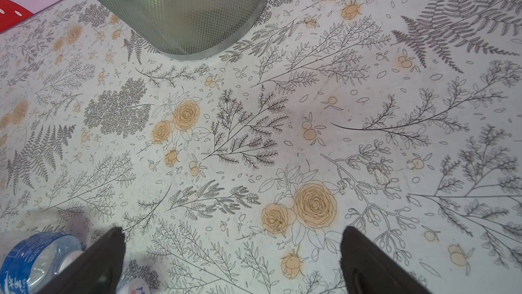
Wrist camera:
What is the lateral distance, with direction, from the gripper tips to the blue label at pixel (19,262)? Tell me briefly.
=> Just about 229 millimetres left.
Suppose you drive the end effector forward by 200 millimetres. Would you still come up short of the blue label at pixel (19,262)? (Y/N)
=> N
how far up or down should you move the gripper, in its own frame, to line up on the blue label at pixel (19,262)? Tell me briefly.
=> Nudge it 148 millimetres down.
